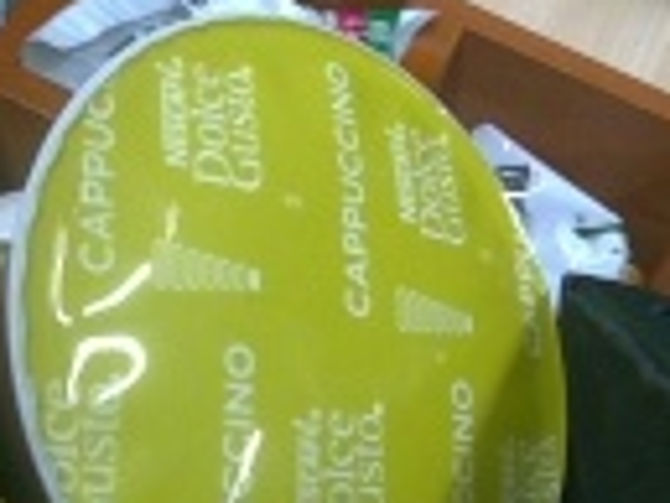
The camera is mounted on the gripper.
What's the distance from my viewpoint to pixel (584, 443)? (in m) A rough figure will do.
0.10
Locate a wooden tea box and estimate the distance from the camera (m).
(646, 158), 0.22 m
